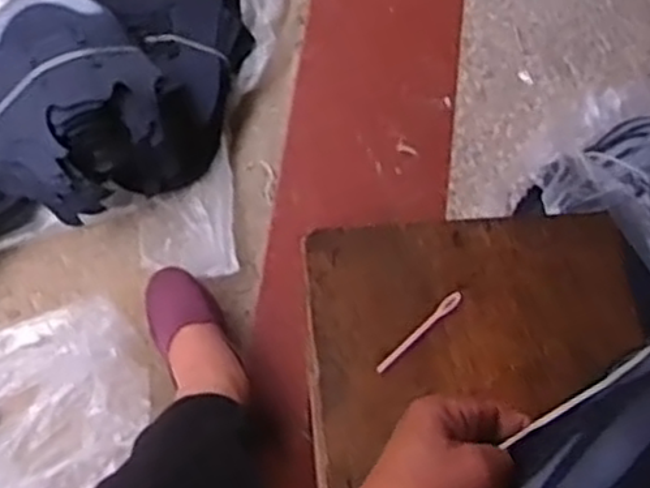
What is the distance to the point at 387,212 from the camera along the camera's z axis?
1070 millimetres

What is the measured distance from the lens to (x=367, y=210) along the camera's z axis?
106.7 centimetres

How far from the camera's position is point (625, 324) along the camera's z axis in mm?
598

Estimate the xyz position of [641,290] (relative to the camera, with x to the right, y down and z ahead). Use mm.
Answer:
(361, 53, 961)

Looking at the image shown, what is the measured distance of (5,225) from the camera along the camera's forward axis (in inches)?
42.01

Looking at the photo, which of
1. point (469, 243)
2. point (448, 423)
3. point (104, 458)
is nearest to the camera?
point (448, 423)

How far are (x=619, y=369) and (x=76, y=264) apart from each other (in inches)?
31.29

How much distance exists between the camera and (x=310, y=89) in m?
1.145

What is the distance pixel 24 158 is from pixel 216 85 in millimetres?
249

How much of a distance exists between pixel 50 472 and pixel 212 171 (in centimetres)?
41.0

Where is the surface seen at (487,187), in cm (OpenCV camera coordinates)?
(20.7, -7.1, 108.3)

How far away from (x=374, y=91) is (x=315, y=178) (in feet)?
0.502

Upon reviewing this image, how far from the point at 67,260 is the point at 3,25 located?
11.08 inches

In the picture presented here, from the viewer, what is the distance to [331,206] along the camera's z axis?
3.477 feet

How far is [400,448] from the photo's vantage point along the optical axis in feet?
1.334

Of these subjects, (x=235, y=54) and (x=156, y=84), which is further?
(x=235, y=54)

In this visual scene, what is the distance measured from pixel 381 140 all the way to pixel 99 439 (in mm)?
492

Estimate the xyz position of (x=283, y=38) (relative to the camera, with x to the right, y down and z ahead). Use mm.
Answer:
(-54, -276, 1185)

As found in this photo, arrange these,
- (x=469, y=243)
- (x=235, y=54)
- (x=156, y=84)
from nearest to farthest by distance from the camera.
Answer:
(x=469, y=243) < (x=156, y=84) < (x=235, y=54)

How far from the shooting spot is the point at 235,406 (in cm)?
84.2

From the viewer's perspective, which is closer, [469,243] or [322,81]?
[469,243]

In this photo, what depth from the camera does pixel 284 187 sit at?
1.077 m
